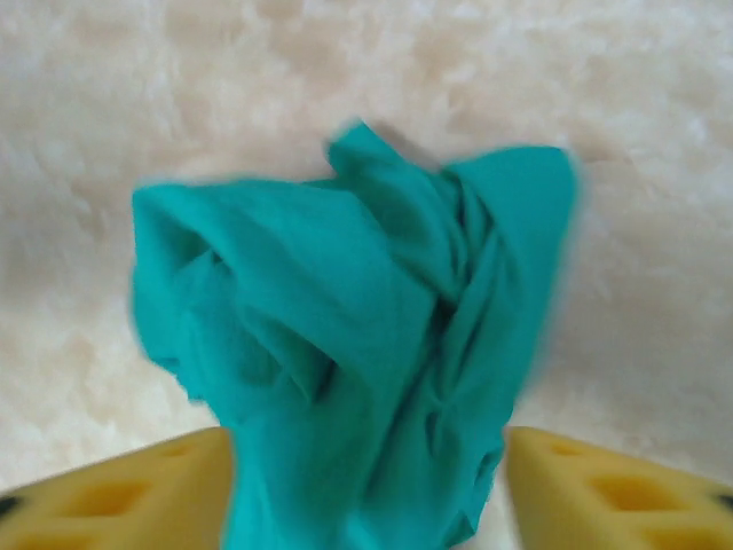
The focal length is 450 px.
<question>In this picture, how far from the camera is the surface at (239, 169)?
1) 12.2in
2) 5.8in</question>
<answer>1</answer>
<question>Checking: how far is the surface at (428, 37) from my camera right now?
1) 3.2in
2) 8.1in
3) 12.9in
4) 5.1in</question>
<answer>3</answer>
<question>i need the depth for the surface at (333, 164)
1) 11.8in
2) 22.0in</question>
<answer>1</answer>
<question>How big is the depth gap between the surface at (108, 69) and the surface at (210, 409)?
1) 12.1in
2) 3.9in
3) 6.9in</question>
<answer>2</answer>
